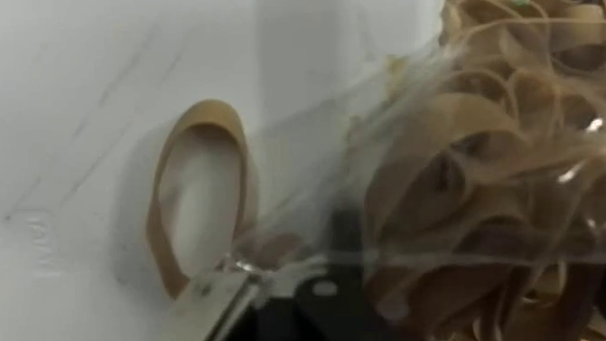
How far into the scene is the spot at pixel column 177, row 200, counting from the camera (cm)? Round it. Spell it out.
eighteen centimetres

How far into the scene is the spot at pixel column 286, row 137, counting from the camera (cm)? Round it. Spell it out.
seventeen centimetres

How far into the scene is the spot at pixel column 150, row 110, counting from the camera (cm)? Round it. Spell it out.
sixteen centimetres

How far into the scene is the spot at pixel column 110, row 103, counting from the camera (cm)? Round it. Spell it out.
sixteen centimetres

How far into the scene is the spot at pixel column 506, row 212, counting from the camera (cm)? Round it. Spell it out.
fourteen centimetres

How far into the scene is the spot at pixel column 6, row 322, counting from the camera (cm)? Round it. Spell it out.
nineteen centimetres

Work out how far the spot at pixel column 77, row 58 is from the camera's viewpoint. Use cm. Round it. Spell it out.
sixteen centimetres

